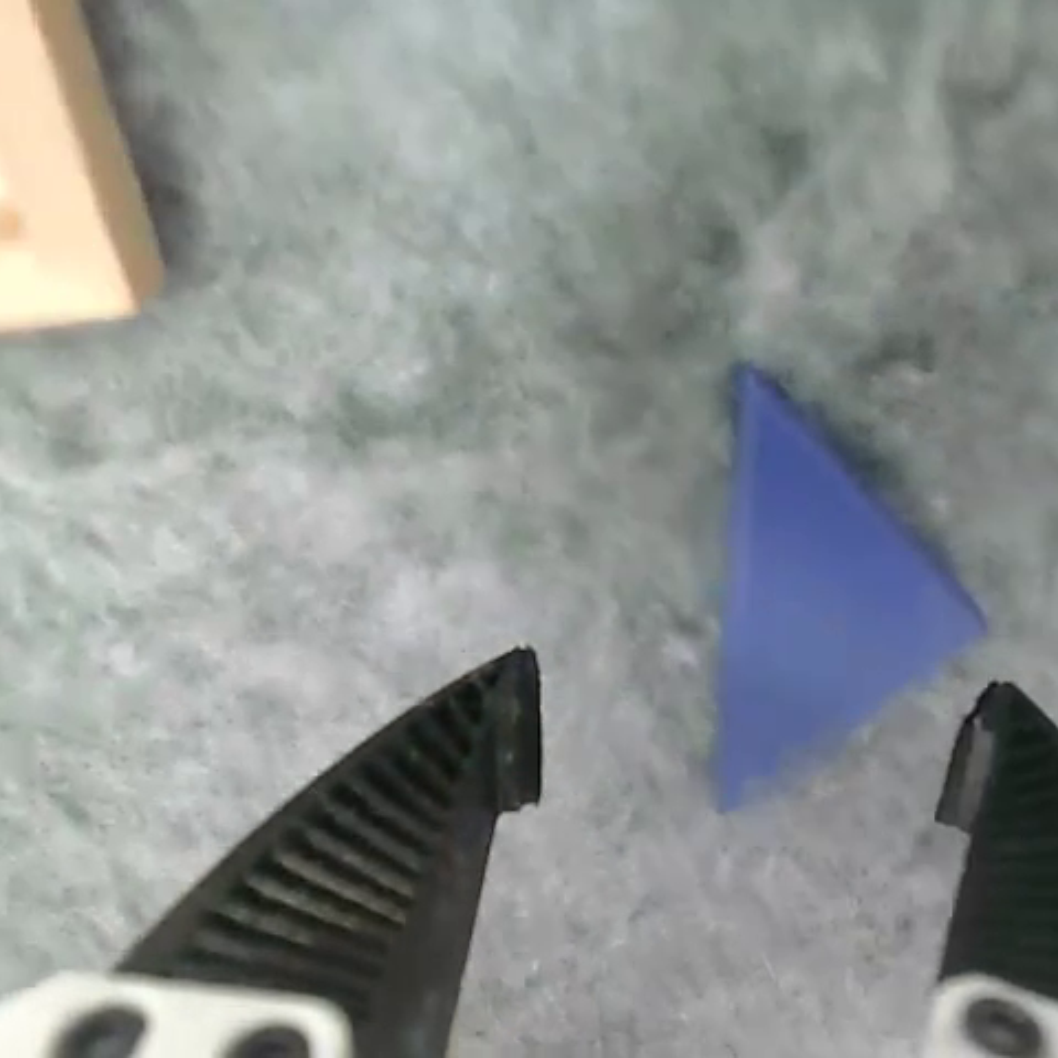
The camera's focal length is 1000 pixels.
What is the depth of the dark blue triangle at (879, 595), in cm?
13.7
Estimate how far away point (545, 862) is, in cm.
17.2
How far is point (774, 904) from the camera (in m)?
0.17
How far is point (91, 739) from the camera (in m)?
0.17
